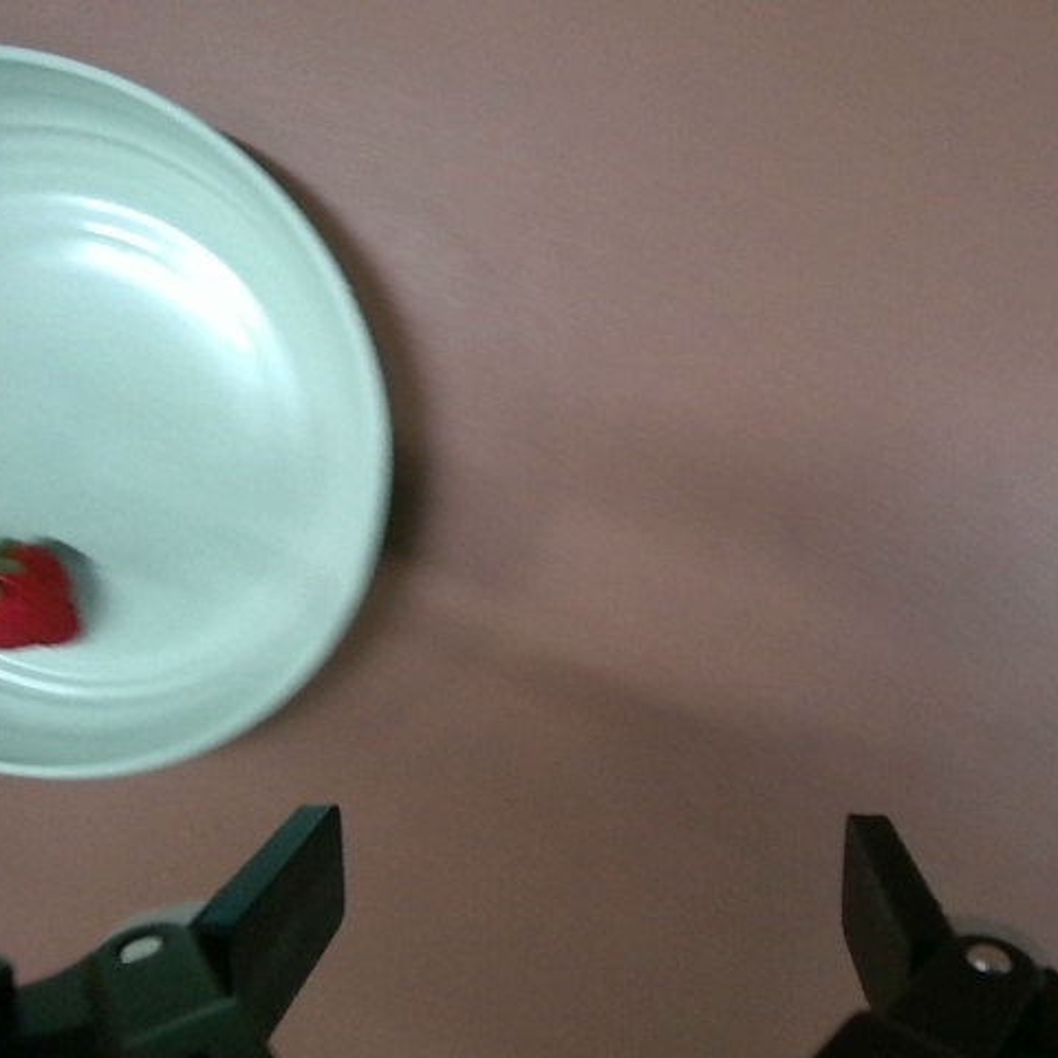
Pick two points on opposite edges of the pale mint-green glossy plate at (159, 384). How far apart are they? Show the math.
Real size ≈ 18.3 cm
Opposite edges: (163, 100), (163, 763)
Size in the image = 763 - 100 = 663 px
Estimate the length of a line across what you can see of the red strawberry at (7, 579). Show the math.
Real size ≈ 3.1 cm
Opposite edges: (7, 541), (7, 646)
Size in the image = 646 - 541 = 105 px
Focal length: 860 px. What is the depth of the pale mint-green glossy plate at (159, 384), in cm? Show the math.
Depth = focal length × real size / size in the image = 860 × 18.3 / 663 = 23.7 cm
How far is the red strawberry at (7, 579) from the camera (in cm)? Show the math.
Depth = focal length × real size / size in the image = 860 × 3.1 / 105 = 25.4 cm
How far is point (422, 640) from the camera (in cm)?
27.3
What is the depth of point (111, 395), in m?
0.252
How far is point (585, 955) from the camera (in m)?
0.295
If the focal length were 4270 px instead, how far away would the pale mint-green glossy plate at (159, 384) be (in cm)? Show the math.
Depth = focal length × real size / size in the image = 4270 × 18.3 / 663 = 117.9 cm
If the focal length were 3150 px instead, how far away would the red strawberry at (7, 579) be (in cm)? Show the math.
Depth = focal length × real size / size in the image = 3150 × 3.1 / 105 = 93.0 cm
